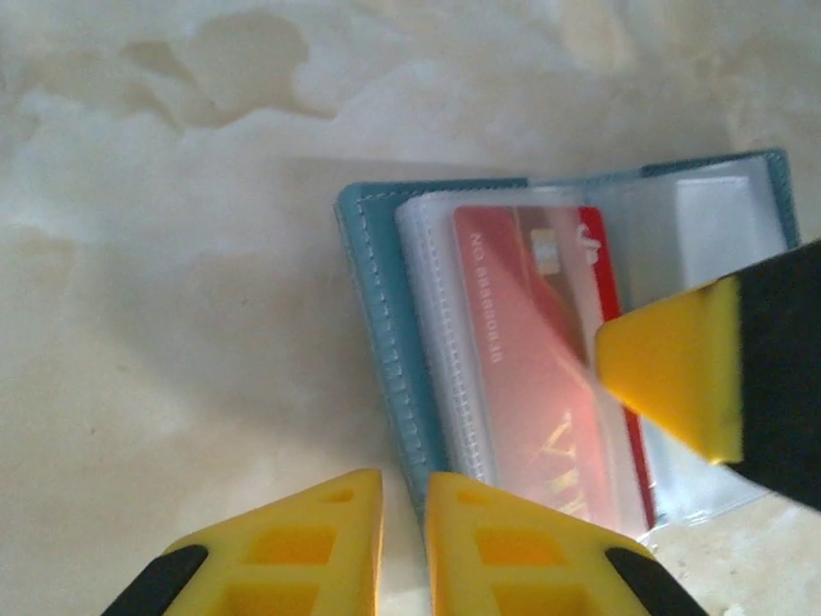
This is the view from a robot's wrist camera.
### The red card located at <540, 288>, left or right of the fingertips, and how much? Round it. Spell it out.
Right by three centimetres

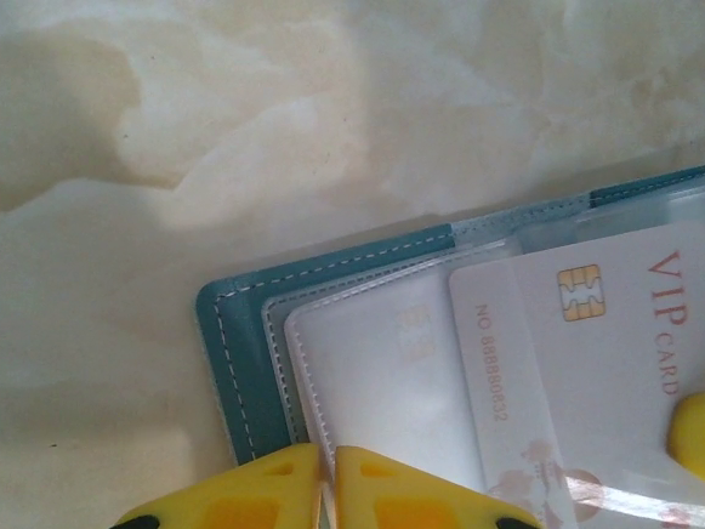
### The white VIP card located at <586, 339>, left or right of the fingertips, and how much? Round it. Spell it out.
Right by six centimetres

